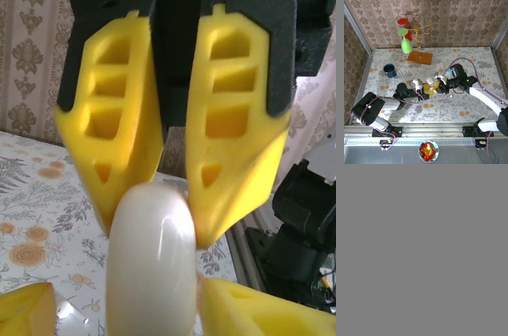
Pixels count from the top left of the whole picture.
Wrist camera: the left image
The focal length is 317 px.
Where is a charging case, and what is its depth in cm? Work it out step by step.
Pixel: (151, 279)
Edges: (105, 278), (196, 278)
Span in pixels = 196 - 105 = 91 px
True span ≈ 2.1 cm
Distance from the camera = focal length × true span / span in pixels = 317 × 2.1 / 91 = 7.3 cm
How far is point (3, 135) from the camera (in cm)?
66.1
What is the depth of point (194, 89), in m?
0.085
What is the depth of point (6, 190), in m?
0.474
